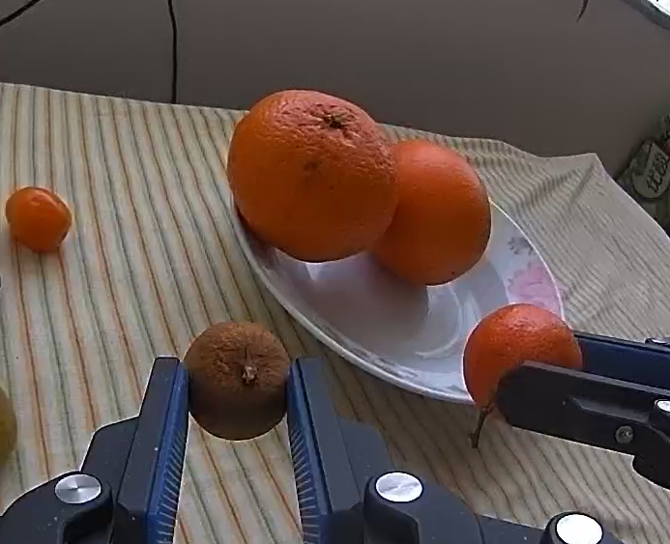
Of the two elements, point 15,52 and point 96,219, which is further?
point 15,52

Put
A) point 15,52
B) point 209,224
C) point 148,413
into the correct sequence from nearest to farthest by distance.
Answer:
point 148,413
point 209,224
point 15,52

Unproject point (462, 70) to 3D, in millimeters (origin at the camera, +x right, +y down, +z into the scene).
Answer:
(148, -220, 626)

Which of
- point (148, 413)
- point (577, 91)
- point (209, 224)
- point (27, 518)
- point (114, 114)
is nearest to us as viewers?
point (27, 518)

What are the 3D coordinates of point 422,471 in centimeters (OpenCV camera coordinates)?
(3.6, 7.9, 22.6)

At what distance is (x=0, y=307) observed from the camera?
7.81 inches

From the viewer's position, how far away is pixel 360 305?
0.912ft

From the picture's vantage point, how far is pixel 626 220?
0.506m

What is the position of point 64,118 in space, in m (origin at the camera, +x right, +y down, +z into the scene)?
(-0.146, -0.083, 0.291)

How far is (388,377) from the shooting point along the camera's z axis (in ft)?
0.691

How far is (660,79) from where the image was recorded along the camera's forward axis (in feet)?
2.618

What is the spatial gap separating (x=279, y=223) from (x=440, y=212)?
3.19 inches

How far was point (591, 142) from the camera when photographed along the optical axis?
835 millimetres

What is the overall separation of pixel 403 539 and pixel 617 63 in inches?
32.46

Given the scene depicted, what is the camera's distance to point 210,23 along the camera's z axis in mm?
468

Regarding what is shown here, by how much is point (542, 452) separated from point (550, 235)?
0.697 feet

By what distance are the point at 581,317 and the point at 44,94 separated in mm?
355

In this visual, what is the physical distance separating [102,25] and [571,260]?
16.14 inches

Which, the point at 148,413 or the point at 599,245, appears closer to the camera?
the point at 148,413

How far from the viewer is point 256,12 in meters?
0.479

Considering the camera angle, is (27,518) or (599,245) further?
(599,245)

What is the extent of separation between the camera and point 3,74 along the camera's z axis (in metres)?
0.411

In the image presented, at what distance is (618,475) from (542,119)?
584mm
